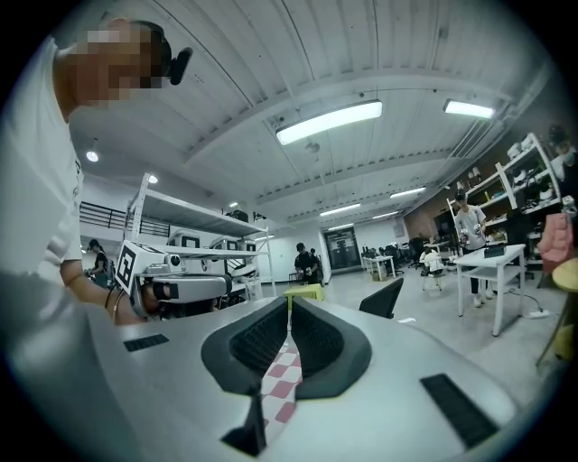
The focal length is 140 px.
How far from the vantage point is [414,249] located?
14.095 feet

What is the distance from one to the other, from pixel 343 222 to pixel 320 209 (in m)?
1.070

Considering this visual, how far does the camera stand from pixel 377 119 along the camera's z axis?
1.466m

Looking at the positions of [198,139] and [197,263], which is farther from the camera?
[197,263]

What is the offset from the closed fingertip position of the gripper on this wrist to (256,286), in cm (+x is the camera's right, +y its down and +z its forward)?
(-62.7, 104.0, 242.3)

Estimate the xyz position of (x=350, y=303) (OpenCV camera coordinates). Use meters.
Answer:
(1.481, 1.758, 2.902)

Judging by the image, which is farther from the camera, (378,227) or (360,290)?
(378,227)

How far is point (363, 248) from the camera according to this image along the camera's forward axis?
4991mm

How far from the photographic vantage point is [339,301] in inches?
124.43

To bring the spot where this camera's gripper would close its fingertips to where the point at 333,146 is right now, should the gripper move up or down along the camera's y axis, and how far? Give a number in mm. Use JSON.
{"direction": "up", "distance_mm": 1477}

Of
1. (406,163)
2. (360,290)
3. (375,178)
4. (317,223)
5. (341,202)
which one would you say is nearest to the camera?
(406,163)

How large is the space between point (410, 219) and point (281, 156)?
5.821 meters

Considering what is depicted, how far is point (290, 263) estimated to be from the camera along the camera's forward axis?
4.988 m

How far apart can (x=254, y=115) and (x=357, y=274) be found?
6130 millimetres

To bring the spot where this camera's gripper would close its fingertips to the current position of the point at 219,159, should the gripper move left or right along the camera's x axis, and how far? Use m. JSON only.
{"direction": "left", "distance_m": 1.119}

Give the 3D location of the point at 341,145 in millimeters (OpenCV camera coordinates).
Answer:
(892, -1450, 2021)

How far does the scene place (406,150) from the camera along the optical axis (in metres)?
2.065

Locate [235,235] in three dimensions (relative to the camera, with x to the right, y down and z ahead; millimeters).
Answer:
(-1043, 100, 2531)

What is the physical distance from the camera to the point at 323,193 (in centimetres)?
357.5

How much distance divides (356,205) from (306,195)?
1.521m

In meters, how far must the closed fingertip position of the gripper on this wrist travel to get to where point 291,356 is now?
0.710

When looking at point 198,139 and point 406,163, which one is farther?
point 406,163

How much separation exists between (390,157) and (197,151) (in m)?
3.532

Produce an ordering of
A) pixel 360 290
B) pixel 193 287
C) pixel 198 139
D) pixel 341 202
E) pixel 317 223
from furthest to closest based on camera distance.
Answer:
pixel 317 223 → pixel 341 202 → pixel 360 290 → pixel 198 139 → pixel 193 287

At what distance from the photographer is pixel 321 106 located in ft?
4.329

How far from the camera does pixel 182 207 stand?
1113 millimetres

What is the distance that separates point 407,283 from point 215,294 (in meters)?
4.648
